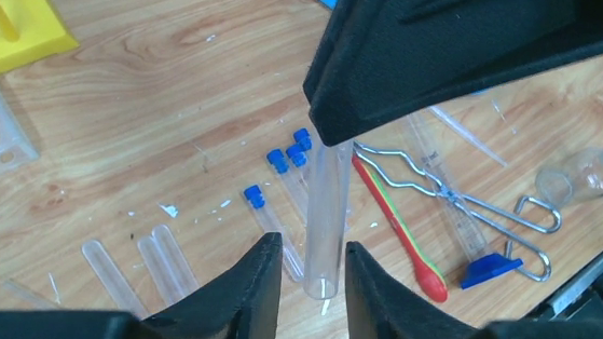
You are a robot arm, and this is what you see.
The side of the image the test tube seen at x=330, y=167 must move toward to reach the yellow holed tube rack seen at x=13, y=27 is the left.
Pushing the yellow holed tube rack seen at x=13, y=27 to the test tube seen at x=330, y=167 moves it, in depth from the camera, closer
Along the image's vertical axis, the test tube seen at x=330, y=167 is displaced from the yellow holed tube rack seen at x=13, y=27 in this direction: down.
